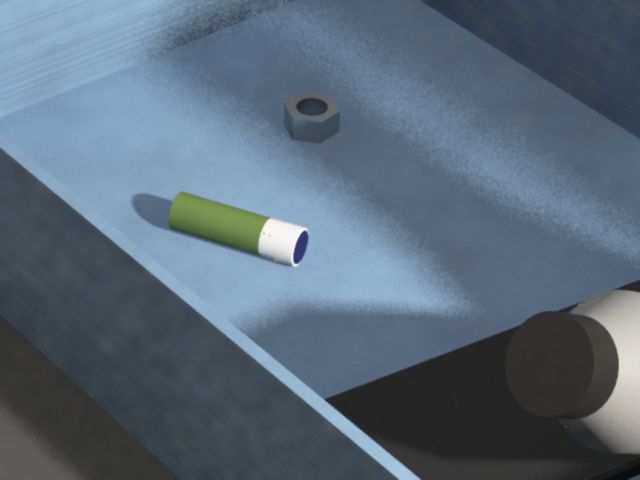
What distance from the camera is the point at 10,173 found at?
731 millimetres

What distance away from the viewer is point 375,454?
2.025 ft

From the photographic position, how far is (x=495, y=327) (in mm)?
777

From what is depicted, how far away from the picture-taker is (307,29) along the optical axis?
93.0cm

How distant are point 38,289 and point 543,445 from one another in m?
0.18

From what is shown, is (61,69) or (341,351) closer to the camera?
(341,351)

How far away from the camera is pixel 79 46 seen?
88.0 cm

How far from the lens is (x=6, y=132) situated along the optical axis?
86.3 cm

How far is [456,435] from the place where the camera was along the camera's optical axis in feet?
2.36

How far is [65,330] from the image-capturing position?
742 millimetres

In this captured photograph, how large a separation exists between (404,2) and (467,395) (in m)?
0.26

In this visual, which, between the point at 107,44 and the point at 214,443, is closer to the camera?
the point at 214,443

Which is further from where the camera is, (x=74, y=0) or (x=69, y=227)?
(x=74, y=0)

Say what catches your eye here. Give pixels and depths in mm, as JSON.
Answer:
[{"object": "nut", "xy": [311, 117], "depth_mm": 859}]

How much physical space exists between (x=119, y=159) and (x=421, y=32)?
154 millimetres

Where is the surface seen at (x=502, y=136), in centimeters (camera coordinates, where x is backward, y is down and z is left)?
(-87.1, -4.0, -7.1)

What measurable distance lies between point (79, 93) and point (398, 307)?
0.18 meters

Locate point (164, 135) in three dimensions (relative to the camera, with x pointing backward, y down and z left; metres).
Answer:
(-0.865, -0.041, 0.060)
